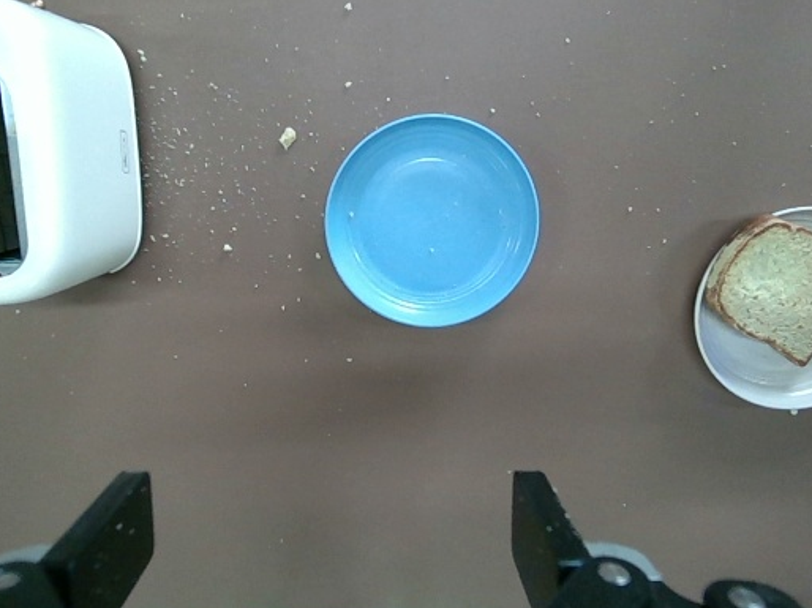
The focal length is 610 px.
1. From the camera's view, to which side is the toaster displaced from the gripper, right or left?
left
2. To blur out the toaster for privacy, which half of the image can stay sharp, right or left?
right
